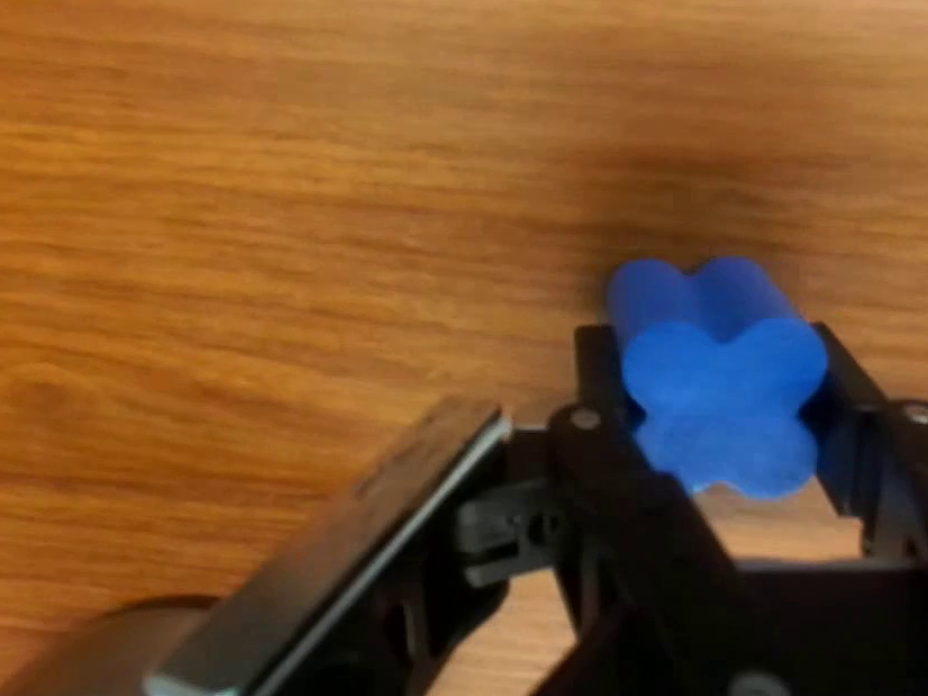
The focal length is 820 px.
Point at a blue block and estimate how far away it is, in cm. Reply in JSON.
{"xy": [722, 351], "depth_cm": 14.9}
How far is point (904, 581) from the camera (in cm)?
9.4
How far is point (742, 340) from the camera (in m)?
0.149
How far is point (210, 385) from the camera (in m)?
0.206
